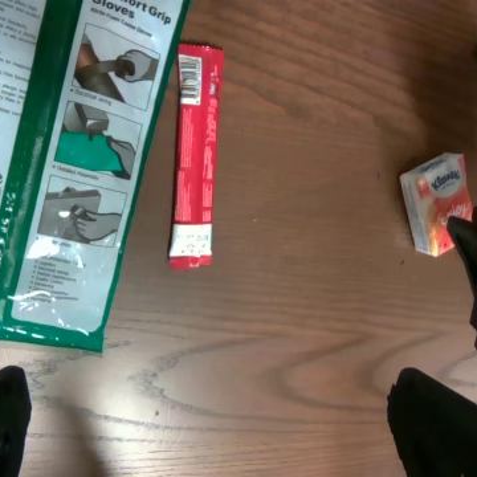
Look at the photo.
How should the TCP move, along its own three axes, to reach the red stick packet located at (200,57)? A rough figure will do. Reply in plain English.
In the end effector's own frame, reaching the red stick packet located at (200,57) takes a move of 4 millimetres left, 55 millimetres up and 247 millimetres forward.

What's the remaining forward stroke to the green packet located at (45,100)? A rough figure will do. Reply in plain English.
The fingertips would draw level with the green packet located at (45,100) after a forward move of 201 millimetres.

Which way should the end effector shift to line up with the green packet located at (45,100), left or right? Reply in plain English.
To line up with the green packet located at (45,100), the gripper must shift left.

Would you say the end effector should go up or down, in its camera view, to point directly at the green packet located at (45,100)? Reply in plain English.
To aim directly at the green packet located at (45,100), the end effector must shift, in its own camera frame, up.

